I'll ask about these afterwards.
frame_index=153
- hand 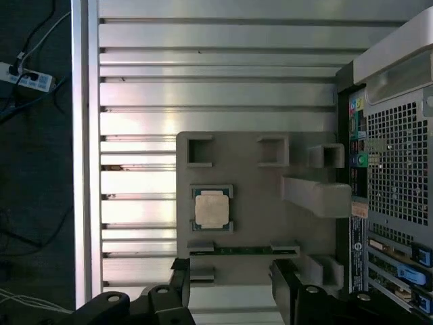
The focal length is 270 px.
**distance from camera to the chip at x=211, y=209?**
~34.4cm

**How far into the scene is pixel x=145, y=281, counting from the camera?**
~36.5cm

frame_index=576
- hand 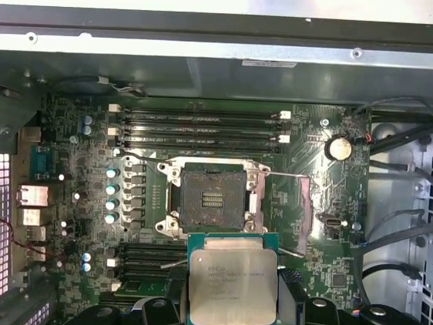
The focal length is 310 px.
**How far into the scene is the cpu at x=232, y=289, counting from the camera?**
~14.3cm

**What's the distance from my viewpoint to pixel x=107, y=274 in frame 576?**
~26.6cm

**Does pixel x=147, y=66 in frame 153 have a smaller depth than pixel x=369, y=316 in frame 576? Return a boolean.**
false

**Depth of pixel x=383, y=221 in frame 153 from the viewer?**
~28.5cm

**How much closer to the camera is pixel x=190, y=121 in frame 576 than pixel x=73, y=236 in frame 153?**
87.3cm

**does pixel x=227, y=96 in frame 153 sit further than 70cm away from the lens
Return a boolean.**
false

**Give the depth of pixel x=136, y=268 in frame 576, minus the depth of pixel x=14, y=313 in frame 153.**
-89.3cm

